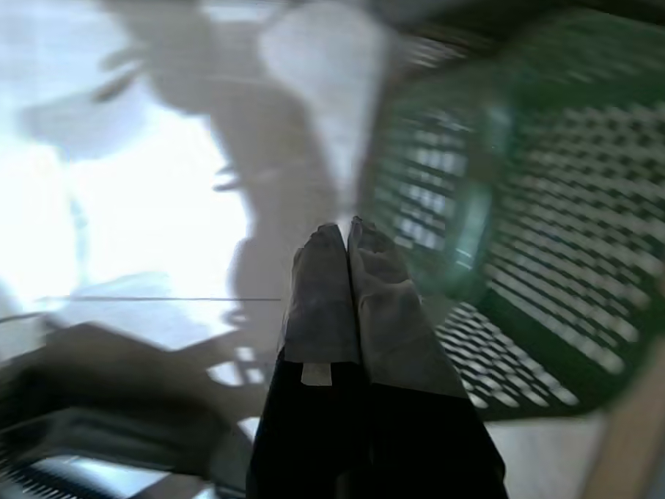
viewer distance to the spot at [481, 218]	77.0 cm.
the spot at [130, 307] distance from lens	66.5 cm.
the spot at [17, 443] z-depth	44.5 cm.
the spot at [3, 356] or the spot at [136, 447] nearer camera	The spot at [136, 447].
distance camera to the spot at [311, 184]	68.8 cm.
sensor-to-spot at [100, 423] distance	49.7 cm.
